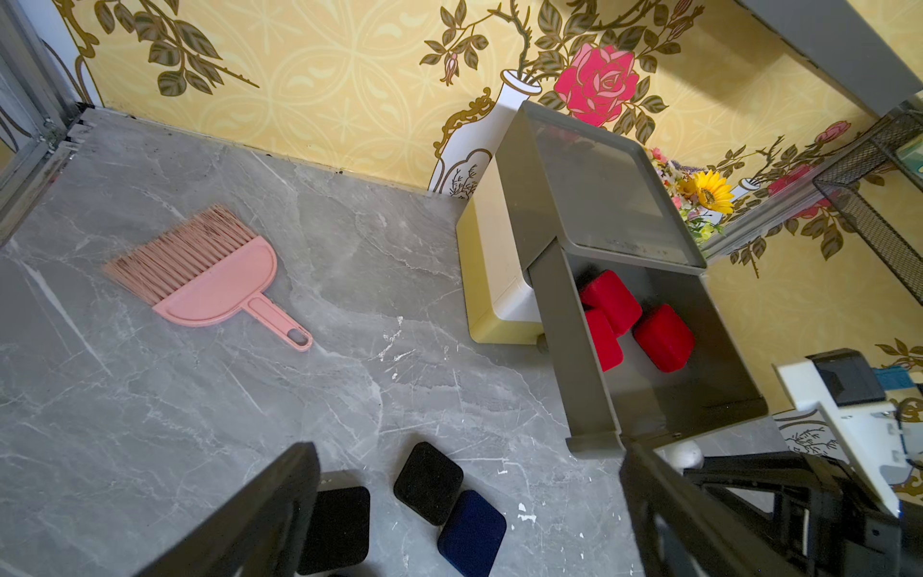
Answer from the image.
Which side of centre, right or left, is the only one the pink dustpan is absent from?
Right.
If the image were flipped top to bottom before planning, on which side, left or right, would the pink dustpan appear?
Left.
